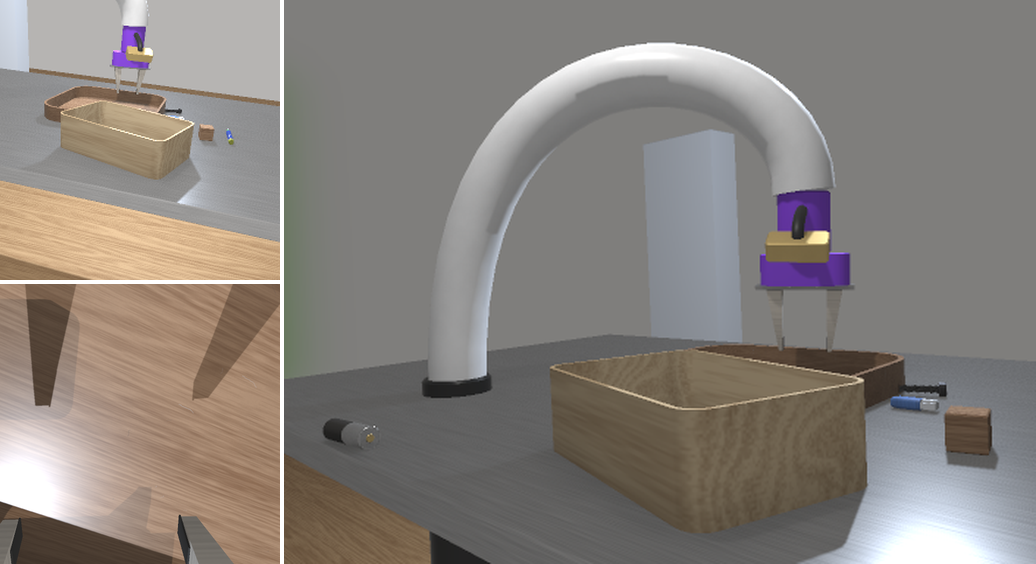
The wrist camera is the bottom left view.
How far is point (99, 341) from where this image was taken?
158 mm

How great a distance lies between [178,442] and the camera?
18.1cm

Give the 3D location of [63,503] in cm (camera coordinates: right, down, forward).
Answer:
(-3.4, 3.5, 18.8)

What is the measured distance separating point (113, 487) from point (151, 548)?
40 millimetres

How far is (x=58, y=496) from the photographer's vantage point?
186mm

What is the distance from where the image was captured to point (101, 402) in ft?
0.553

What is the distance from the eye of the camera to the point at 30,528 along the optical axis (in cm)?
19.2

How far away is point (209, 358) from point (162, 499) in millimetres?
67

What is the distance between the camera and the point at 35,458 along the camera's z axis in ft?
0.578

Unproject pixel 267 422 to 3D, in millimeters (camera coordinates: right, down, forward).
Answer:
(52, -1, 182)

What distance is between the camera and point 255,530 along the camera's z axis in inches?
8.17

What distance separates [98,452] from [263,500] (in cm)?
8.0

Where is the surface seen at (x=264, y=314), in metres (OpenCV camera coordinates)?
(0.046, -0.040, 0.161)

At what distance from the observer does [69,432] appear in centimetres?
17.3

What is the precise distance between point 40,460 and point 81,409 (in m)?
0.029

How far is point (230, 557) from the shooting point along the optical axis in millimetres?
214
